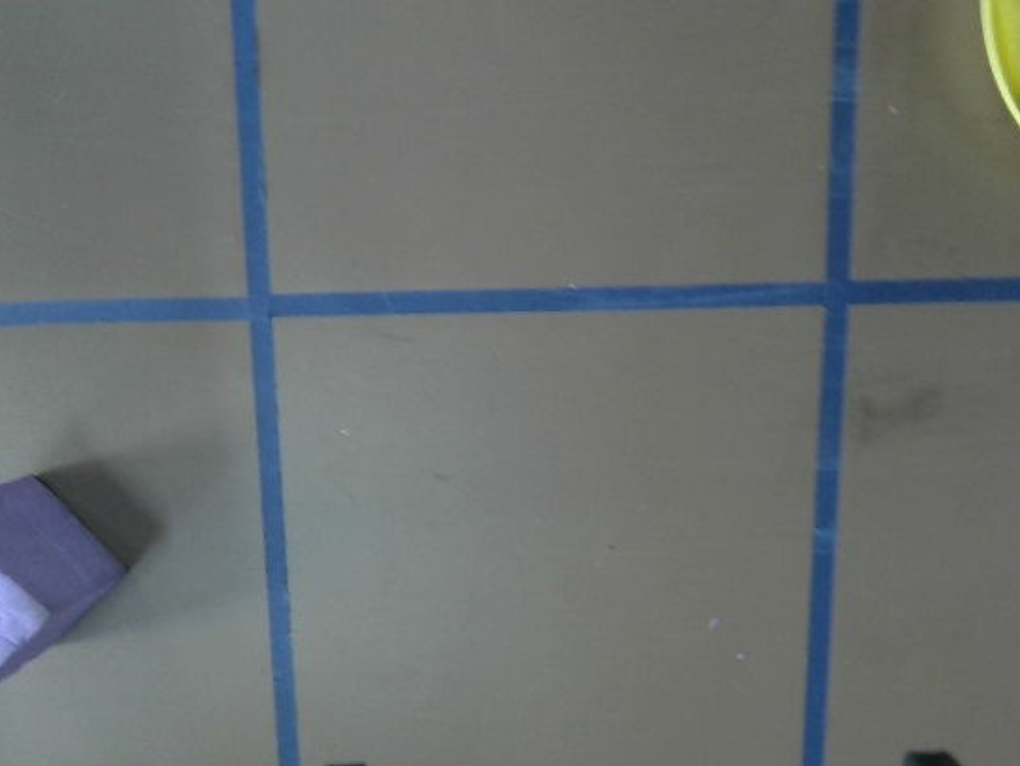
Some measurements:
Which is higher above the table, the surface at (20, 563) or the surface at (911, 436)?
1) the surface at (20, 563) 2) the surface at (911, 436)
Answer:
1)
